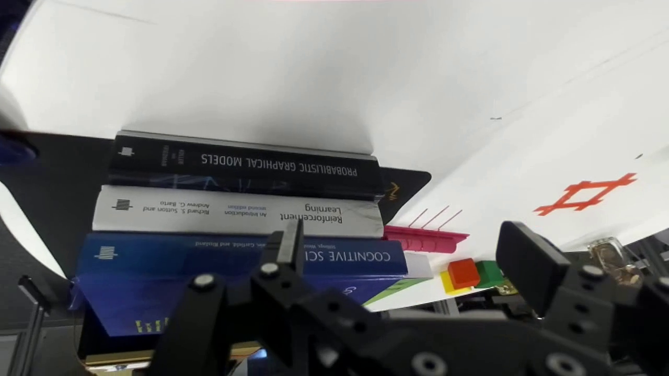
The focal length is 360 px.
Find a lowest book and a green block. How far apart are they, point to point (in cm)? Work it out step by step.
Lowest book: pixel (163, 161), depth ≈ 28.8 cm
Green block: pixel (486, 267), depth ≈ 80.5 cm
Gap in the image plane ≈ 52.8 cm
Depth gap = 80.5 − 28.8 = 51.7 cm
Distance = √(gap in the image plane² + depth gap²) = √(52.8² + 51.7²) = 73.9 cm
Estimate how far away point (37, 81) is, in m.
0.245
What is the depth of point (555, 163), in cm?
45.5
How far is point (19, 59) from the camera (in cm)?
22.9
